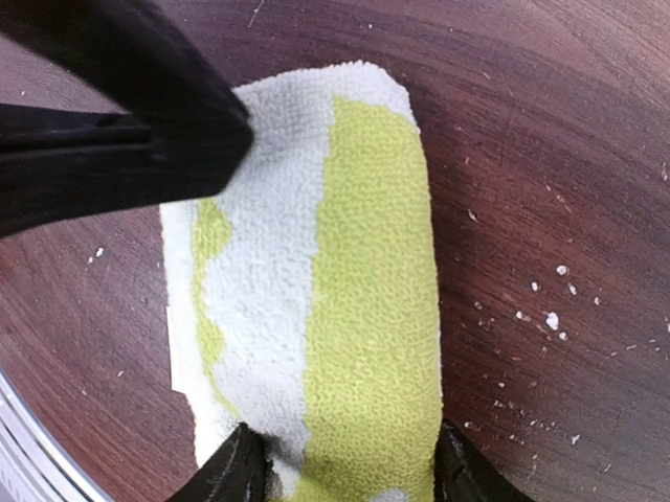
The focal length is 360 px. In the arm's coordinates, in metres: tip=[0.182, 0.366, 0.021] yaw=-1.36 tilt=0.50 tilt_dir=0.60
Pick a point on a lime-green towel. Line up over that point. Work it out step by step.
Lime-green towel: pixel (304, 284)
Going straight down, the gripper lands at: (346, 438)
Offset right in the picture ≈ -0.002 m
Offset up in the picture ≈ 0.047 m
Picture right, in the arm's axes = (cos(yaw), sin(yaw)) = (cos(-1.36), sin(-1.36)) = (0.209, -0.978)
Picture up, in the arm's axes = (-sin(yaw), cos(yaw)) = (0.978, 0.209)
Move = offset right * picture right + offset up * picture up = -0.002 * (0.209, -0.978) + 0.047 * (0.978, 0.209) = (0.046, 0.012) m
New position = tip + move = (0.182, 0.366) + (0.046, 0.012) = (0.228, 0.378) m
Distance to move = sqrt(0.046^2 + 0.012^2) = 0.048 m
Lined up to begin with (within 0.02 m)? 0.048 >= 0.02, so no
